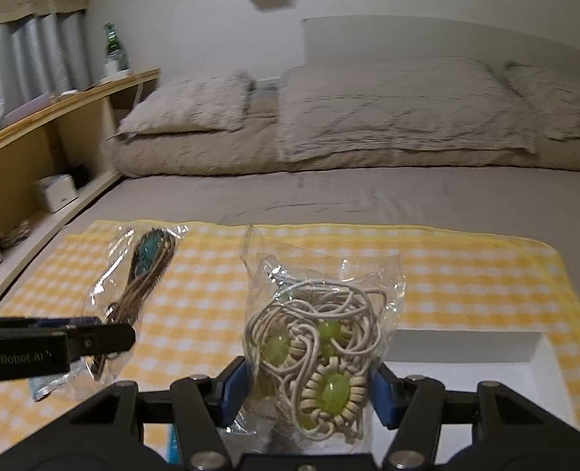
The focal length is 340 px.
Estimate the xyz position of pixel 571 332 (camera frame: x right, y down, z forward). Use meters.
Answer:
(0.365, 0.113, 0.314)

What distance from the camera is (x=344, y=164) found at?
82.2 centimetres

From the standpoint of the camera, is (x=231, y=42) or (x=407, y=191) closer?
(x=407, y=191)

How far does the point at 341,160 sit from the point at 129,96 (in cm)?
75.3

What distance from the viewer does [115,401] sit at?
7.5cm

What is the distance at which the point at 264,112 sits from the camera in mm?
929

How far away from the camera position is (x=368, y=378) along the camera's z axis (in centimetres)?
11.2

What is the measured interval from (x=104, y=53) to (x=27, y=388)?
1.272m

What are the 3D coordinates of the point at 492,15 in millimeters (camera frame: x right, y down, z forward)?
(670, -796, 833)

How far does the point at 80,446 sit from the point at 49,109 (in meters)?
0.887

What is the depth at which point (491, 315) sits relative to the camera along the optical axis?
14.65 inches

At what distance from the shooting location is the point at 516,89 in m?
0.861

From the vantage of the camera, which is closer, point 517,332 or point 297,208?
point 517,332

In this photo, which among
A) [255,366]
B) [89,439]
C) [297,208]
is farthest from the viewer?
[297,208]

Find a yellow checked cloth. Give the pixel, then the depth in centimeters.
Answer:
(462, 273), 44.5 centimeters

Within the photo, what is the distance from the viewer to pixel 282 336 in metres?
0.126

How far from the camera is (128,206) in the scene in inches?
30.89

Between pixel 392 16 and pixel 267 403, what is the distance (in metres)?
1.186

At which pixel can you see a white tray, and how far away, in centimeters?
[485,350], 30.3 centimeters
